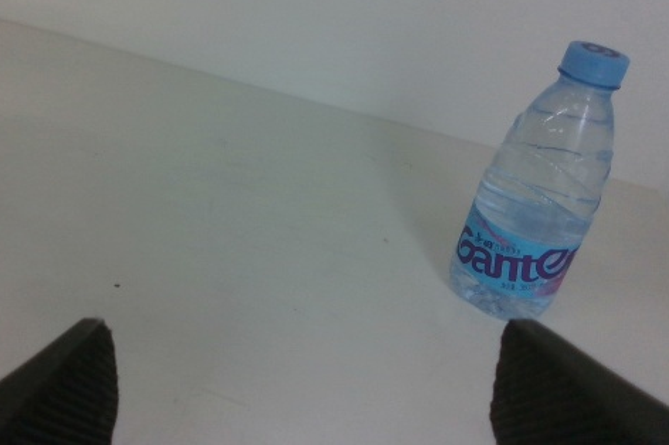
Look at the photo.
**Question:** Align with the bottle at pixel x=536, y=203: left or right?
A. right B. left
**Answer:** A

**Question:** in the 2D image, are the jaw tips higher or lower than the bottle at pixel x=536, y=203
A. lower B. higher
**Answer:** A

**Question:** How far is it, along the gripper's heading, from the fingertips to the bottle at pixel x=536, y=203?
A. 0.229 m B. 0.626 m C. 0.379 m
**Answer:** A

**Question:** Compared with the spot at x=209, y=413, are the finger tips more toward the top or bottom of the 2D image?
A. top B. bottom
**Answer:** A

